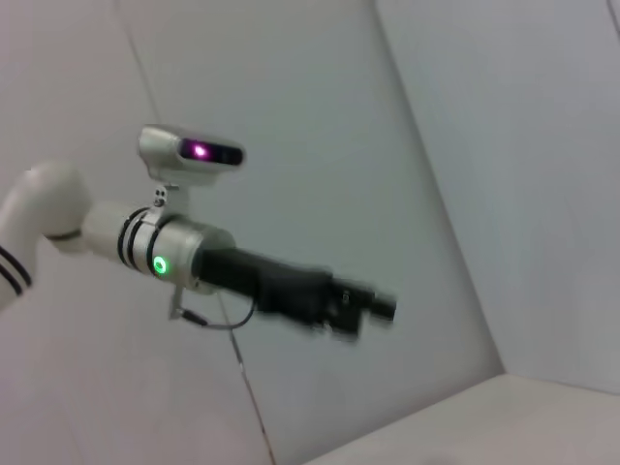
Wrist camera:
**Find the distance between the pale wall located at (465, 145) and the camera. I need it in m.**
0.849

**Please estimate how far the pale wall located at (465, 145) lies from point (170, 190). I need it in m.**
0.472

**I'm wondering how far point (342, 432) is from point (293, 360). I need it in m.**
0.128

**Depth ordering question: point (119, 400) in front of point (170, 190) relative to the camera? Reply YES or NO.**
NO.

